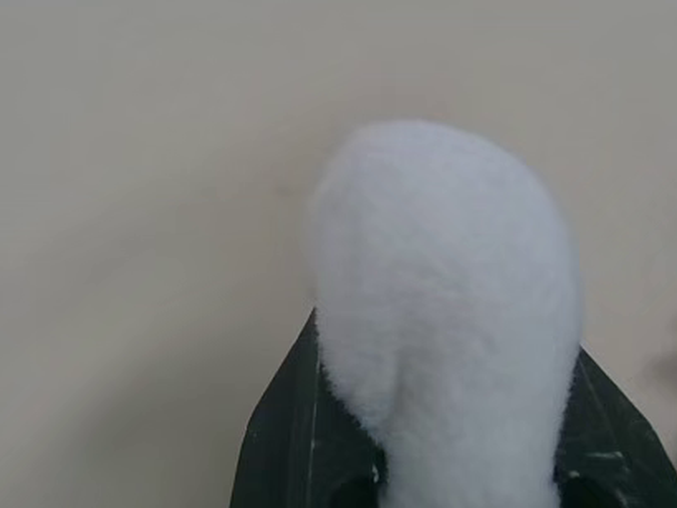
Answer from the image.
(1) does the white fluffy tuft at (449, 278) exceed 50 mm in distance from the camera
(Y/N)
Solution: Y
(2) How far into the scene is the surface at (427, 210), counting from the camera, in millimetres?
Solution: Looks like 63 mm.
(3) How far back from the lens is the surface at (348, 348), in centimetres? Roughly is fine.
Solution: I'd estimate 7 cm.
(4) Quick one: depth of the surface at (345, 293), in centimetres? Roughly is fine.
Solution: Roughly 7 cm from the viewpoint.
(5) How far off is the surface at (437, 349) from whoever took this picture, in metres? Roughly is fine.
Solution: The surface at (437, 349) sits about 0.06 m away.
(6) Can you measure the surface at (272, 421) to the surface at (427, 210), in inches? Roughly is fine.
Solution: The distance is about 1 in.
